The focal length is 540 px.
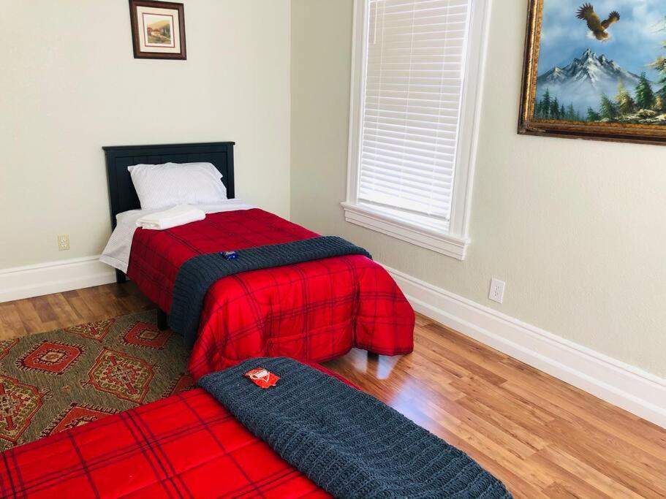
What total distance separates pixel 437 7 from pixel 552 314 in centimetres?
183

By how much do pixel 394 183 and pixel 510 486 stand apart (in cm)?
206

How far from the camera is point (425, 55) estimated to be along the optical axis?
3.21 metres

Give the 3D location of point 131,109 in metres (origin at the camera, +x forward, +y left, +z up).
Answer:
(3.72, 1.40, 0.97)

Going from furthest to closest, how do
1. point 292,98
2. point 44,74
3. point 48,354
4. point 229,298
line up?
point 292,98, point 44,74, point 48,354, point 229,298

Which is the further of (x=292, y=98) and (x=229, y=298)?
(x=292, y=98)

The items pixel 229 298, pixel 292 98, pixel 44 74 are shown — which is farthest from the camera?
pixel 292 98

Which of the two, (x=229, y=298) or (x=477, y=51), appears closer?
(x=229, y=298)

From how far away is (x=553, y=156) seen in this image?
8.77 ft

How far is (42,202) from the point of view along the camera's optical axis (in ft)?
11.5

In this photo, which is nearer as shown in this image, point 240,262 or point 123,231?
point 240,262

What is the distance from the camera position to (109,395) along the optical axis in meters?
2.50

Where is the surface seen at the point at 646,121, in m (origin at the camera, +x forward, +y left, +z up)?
(2.29, -1.34, 0.55)

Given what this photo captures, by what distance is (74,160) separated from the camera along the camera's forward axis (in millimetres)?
3564

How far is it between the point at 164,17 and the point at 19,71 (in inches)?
39.5

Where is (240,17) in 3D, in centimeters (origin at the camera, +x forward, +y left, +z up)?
(403, 70, 174)

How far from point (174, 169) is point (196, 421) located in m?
2.55

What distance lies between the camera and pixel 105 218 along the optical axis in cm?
379

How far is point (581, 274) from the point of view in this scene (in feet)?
8.70

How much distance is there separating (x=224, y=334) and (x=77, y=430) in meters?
0.92

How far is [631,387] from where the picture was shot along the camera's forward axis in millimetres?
2516

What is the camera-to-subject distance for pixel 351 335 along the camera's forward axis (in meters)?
2.76

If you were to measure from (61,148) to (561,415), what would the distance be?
333cm
